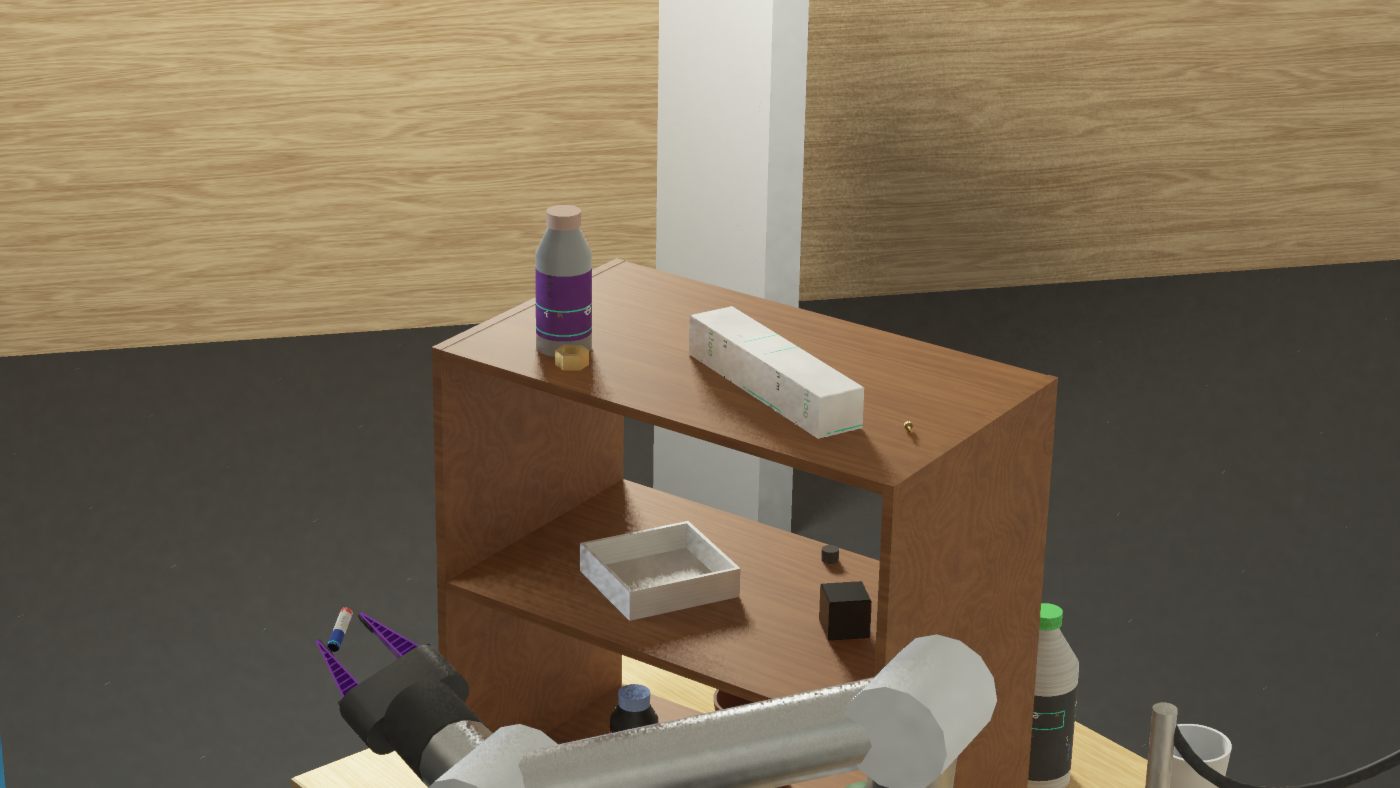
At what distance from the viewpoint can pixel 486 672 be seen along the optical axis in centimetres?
267.5

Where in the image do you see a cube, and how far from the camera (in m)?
[845,610], 2.485 m

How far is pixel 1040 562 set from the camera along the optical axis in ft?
8.283

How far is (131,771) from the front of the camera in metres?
4.401

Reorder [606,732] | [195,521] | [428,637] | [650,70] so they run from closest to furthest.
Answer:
[606,732] < [428,637] < [195,521] < [650,70]

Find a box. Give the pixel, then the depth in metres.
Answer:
(776, 372), 2.369 metres

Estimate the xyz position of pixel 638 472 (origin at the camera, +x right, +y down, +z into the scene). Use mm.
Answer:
(-118, 150, 5429)

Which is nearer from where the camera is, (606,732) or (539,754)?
(539,754)

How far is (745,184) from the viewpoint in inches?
192.95

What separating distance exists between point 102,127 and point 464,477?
11.106 ft

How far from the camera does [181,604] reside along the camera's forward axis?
4.906 metres

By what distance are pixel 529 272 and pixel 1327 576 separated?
188.8cm

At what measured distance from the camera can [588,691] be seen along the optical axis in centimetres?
283.5

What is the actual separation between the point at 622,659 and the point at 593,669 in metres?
0.119

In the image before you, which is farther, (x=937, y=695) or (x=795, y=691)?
(x=795, y=691)

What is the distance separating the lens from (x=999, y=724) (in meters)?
2.537

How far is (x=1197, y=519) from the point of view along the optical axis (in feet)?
17.337

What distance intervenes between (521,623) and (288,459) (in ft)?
9.254

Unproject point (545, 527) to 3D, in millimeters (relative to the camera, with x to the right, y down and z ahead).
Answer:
(-147, 127, 2690)
